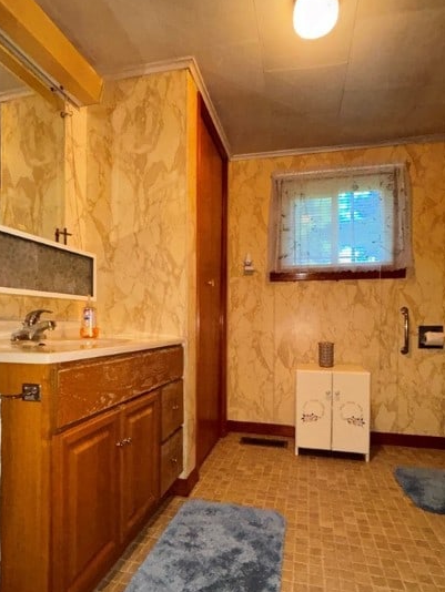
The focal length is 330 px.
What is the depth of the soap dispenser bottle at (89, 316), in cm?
180.8
